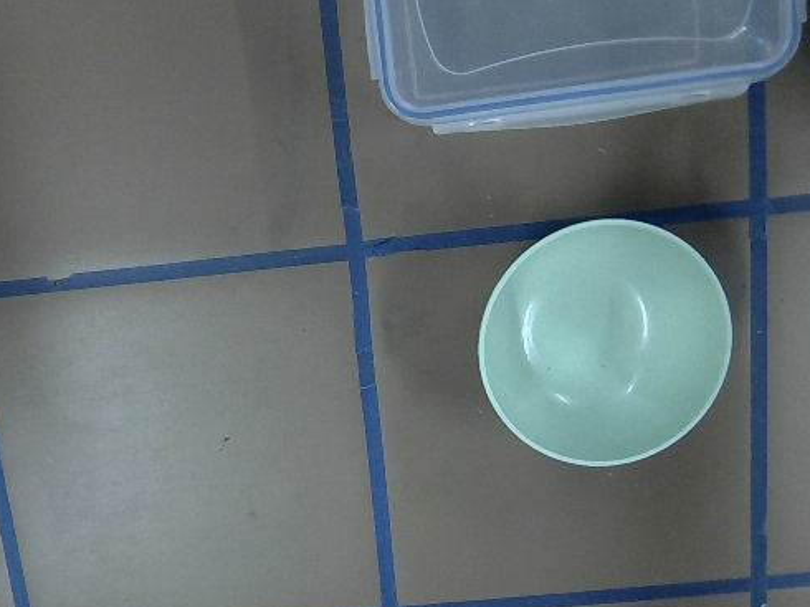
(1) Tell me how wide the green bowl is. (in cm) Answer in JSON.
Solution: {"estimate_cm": 13.3}
